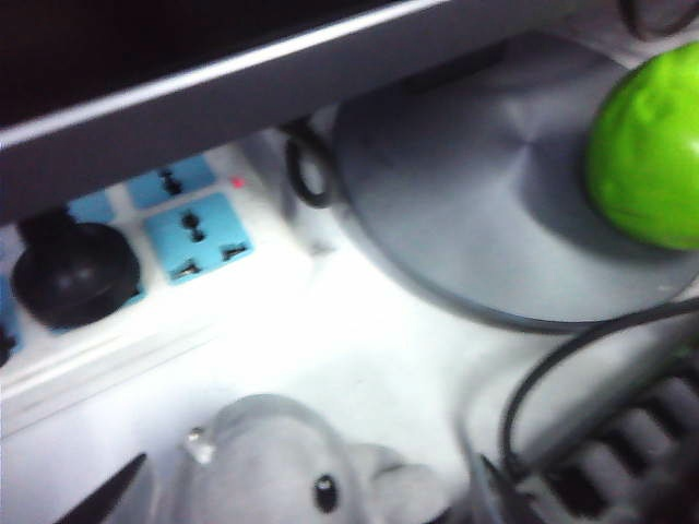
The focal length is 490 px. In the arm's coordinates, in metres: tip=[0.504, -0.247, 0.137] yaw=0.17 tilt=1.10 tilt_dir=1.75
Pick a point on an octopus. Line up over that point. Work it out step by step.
Octopus: at (288, 469)
Going straight down, the gripper lands at: (321, 492)
Gap right in the image ≈ -0.008 m
Gap up in the image ≈ 0.004 m
Image right, in the arm's axes = (cos(yaw), sin(yaw)) = (cos(0.17), sin(0.17)) = (0.986, 0.169)
Image up, in the arm's axes = (-sin(yaw), cos(yaw)) = (-0.169, 0.986)
Move = gap right · image right + gap up · image up = -0.008 · (0.986, 0.169) + 0.004 · (-0.169, 0.986) = (-0.009, 0.003) m
New position = tip + move = (0.504, -0.247) + (-0.009, 0.003) = (0.495, -0.244) m
Length of the move = √((-0.009)² + 0.003²) = 0.009 m
Lined up before moving (within 0.02 m)? 0.009 < 0.02, so yes
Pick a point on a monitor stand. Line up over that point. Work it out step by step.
Monitor stand: at (490, 218)
Going straight down, the gripper lands at: (321, 492)
Gap right in the image ≈ 0.067 m
Gap up in the image ≈ 0.126 m
Image right, in the arm's axes = (cos(yaw), sin(yaw)) = (cos(0.17), sin(0.17)) = (0.986, 0.169)
Image up, in the arm's axes = (-sin(yaw), cos(yaw)) = (-0.169, 0.986)
Move = gap right · image right + gap up · image up = 0.067 · (0.986, 0.169) + 0.126 · (-0.169, 0.986) = (0.045, 0.136) m
New position = tip + move = (0.504, -0.247) + (0.045, 0.136) = (0.549, -0.111) m
Length of the move = √(0.045² + 0.136²) = 0.143 m
Lined up before moving (within 0.02 m)? 0.143 ≥ 0.02, so no
